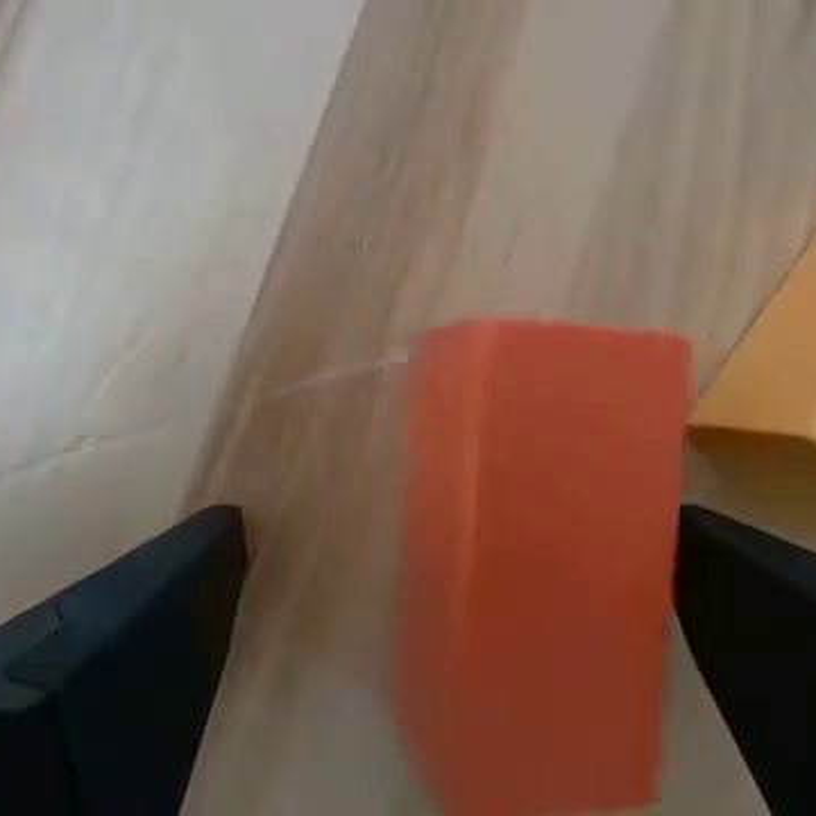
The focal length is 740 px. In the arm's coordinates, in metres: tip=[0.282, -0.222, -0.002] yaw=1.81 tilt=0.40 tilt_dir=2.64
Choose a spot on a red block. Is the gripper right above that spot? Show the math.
Red block: pixel (536, 556)
Where the gripper would land: (445, 542)
Offset right in the image ≈ 0.003 m
Offset up in the image ≈ 0.003 m
Image right, in the arm's axes = (cos(yaw), sin(yaw)) = (cos(1.81), sin(1.81)) = (-0.237, 0.972)
Image up, in the arm's axes = (-sin(yaw), cos(yaw)) = (-0.972, -0.237)
Move = offset right × image right + offset up × image up = 0.003 × (-0.237, 0.972) + 0.003 × (-0.972, -0.237) = (-0.004, 0.002) m
Target = tip + move = (0.282, -0.222) + (-0.004, 0.002) = (0.278, -0.220) m
Length of the move = √((-0.004)² + 0.002²) = 0.004 m
Lined up (within 0.02 m)? 0.004 < 0.02, so yes
